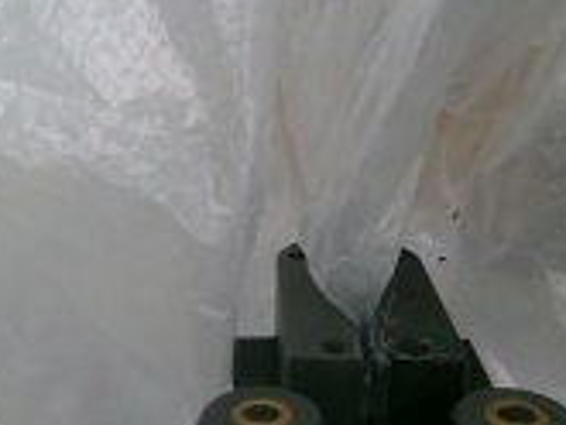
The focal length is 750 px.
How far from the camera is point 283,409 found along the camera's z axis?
0.072 m

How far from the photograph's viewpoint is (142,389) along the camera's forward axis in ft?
0.329

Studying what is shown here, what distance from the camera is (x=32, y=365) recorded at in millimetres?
101

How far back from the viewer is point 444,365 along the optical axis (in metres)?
0.079

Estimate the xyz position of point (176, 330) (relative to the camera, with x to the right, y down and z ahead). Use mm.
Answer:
(-15, 17, 105)

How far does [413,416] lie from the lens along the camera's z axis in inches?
3.11

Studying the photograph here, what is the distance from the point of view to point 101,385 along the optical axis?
0.100 metres

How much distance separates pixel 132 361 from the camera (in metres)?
0.102

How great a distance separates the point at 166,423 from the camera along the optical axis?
0.098 metres

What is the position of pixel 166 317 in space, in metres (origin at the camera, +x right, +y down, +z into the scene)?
(-0.017, 0.015, 0.106)

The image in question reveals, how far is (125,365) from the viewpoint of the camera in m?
0.102
